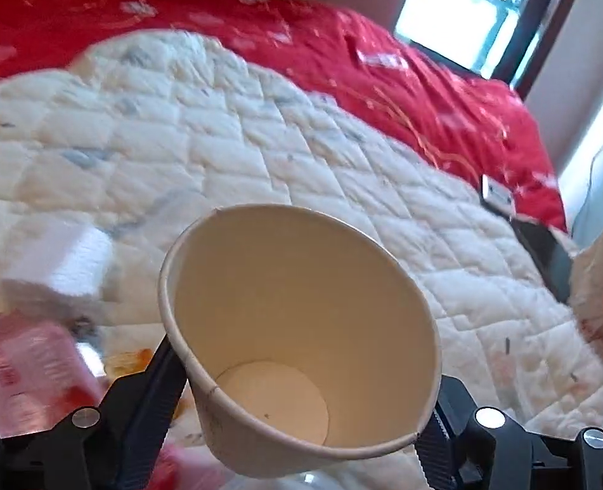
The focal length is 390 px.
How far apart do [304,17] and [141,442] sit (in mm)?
1253

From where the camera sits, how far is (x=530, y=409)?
0.744ft

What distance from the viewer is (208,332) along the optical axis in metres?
0.12

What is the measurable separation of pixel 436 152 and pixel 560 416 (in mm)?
460

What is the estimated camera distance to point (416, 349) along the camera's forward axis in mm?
98

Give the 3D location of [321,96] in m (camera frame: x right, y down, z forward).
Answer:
(0.033, -0.238, 0.600)

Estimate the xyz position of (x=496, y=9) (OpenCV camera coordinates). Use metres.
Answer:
(1.181, -1.393, 1.816)

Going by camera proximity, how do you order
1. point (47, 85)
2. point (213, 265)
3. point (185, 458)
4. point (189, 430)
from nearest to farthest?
point (213, 265) → point (185, 458) → point (189, 430) → point (47, 85)

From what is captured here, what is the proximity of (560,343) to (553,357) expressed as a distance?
0.072 ft

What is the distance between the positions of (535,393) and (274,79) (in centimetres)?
55.2

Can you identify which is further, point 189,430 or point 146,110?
point 146,110

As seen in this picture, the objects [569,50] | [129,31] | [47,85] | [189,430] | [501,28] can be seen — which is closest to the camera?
[189,430]

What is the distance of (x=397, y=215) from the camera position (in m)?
0.39

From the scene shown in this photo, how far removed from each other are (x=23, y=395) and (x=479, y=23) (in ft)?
8.40

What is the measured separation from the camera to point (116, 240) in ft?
0.80

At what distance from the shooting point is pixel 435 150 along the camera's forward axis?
1.949 feet

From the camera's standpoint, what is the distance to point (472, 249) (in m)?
0.37

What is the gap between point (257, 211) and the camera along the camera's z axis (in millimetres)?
112

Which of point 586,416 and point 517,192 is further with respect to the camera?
point 517,192

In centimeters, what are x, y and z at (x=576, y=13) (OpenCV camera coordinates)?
(137.5, -113.0, 131.7)

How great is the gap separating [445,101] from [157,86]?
0.63 meters

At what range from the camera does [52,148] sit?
0.29 meters

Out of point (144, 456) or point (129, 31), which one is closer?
point (144, 456)
